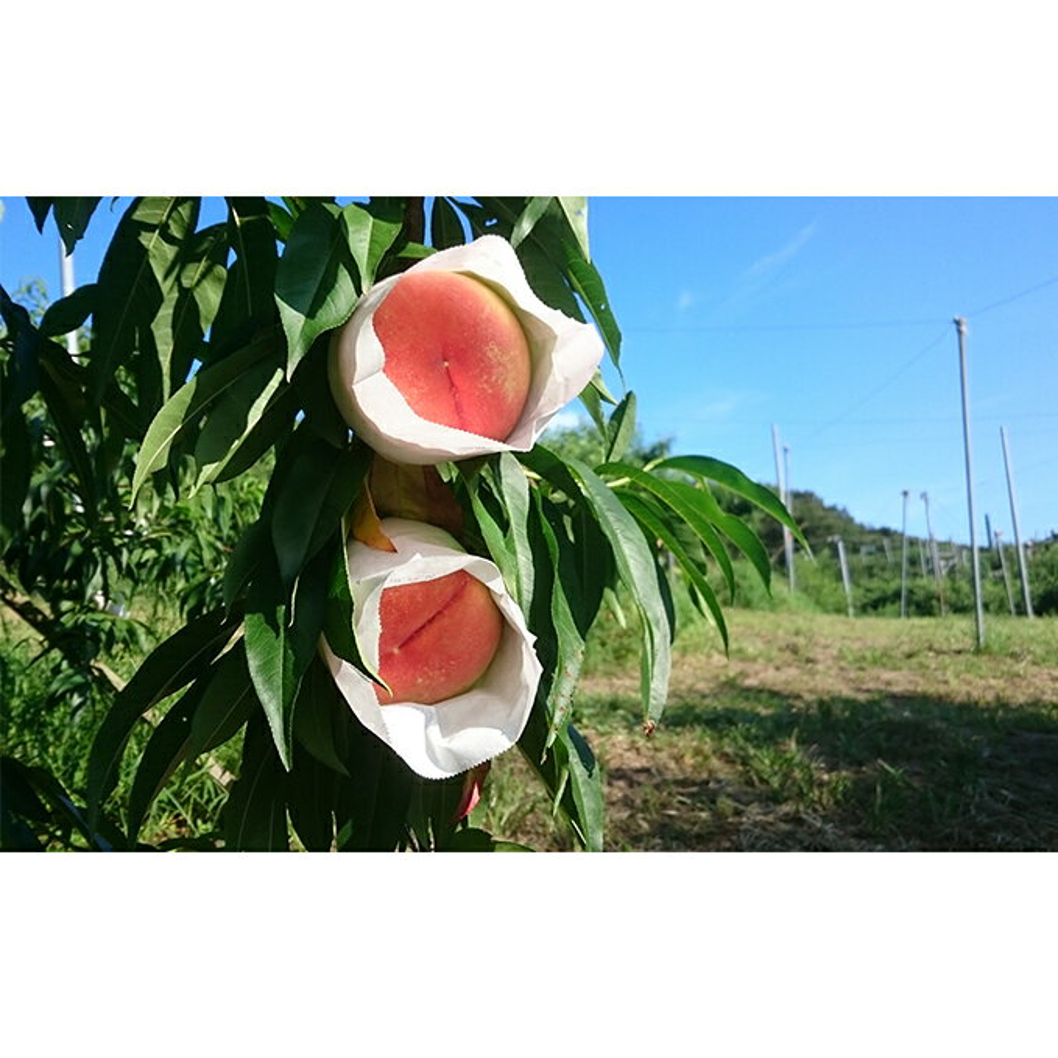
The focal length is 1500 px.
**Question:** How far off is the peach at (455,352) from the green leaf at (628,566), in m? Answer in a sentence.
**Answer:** The actual distance between the green leaf at (628,566) and the peach at (455,352) is close to 0.12 metres.

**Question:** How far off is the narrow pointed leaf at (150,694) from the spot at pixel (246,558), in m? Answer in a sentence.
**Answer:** The actual distance between the spot at pixel (246,558) and the narrow pointed leaf at (150,694) is close to 0.13 metres.

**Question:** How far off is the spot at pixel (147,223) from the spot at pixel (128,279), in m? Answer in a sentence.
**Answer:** The actual distance between the spot at pixel (128,279) and the spot at pixel (147,223) is close to 0.04 metres.

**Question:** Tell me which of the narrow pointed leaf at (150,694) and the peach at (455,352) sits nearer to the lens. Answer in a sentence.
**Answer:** Checking the narrow pointed leaf at (150,694) against the peach at (455,352), the one with less depth is the peach.

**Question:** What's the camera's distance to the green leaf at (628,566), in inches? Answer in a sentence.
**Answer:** The distance from the camera to the green leaf at (628,566) is 27 inches.

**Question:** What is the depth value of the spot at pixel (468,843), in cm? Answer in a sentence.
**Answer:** The spot at pixel (468,843) lies at roughly 86 centimetres from the camera.

